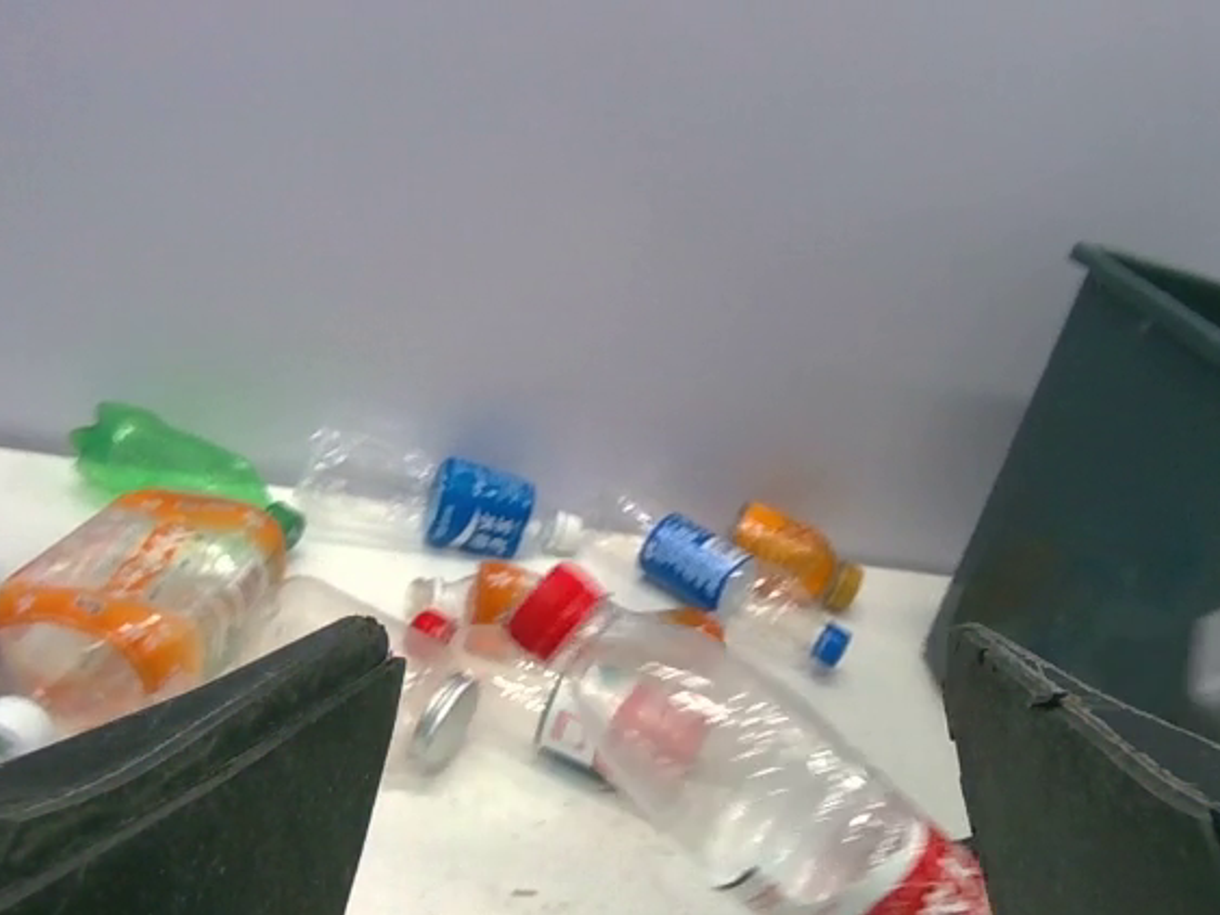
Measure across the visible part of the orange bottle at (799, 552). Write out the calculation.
Real span ≈ 11.7 cm
Endpoints: (743, 512), (856, 593)
Apparent span = √((856 - 743)² + (593 - 512)²) = 139 px
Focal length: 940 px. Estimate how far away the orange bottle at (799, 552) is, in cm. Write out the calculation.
Distance = focal length · real span / apparent span = 940 · 11.7 / 139 = 79.1 cm
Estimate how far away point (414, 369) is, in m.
0.683
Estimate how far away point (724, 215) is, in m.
0.662
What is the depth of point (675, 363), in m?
0.720
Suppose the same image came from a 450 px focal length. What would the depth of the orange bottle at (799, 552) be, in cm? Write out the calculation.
Distance = focal length · real span / apparent span = 450 · 11.7 / 139 = 37.9 cm
